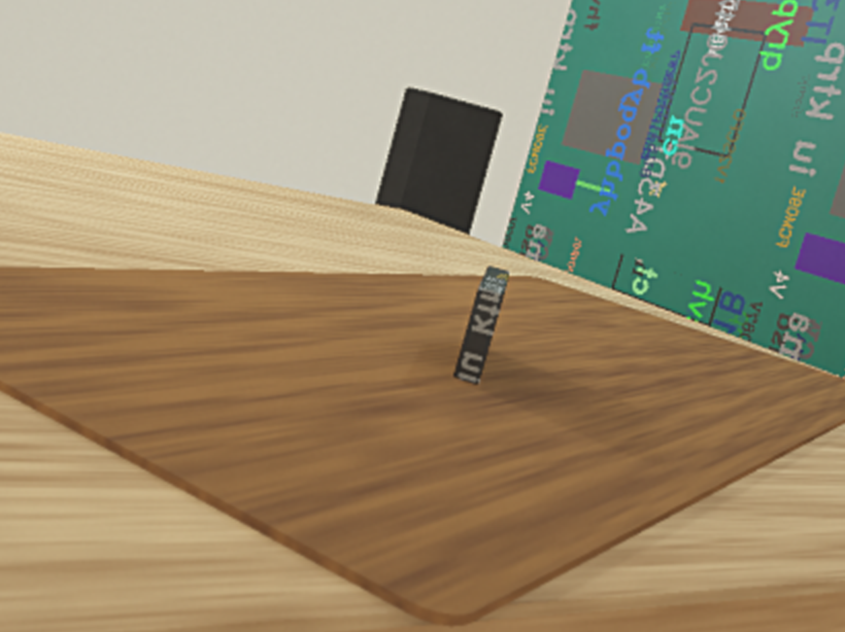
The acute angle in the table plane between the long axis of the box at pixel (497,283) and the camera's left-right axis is 84°.
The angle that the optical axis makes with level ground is 10°.
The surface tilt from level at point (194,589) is 0°.
